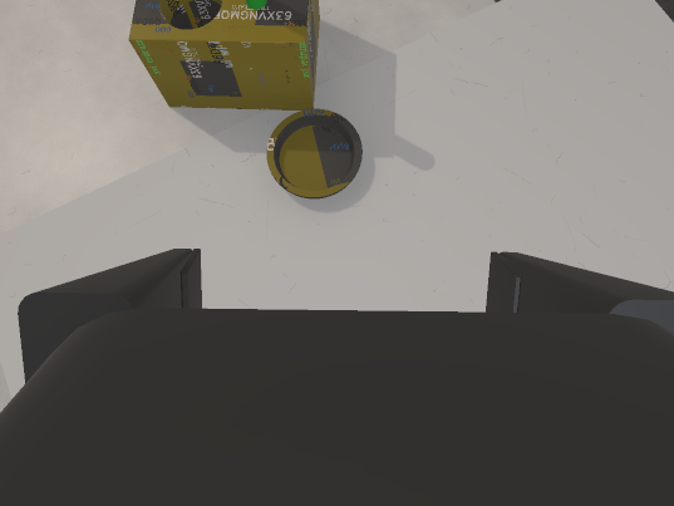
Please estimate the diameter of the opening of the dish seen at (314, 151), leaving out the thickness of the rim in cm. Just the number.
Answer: 5
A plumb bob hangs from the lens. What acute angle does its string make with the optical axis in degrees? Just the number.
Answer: 13
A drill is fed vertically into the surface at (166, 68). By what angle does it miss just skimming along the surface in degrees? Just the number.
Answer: 0
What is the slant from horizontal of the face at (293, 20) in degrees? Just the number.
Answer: 0
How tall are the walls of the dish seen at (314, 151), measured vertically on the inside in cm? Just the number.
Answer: 1
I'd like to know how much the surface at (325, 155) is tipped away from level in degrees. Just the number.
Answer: 0
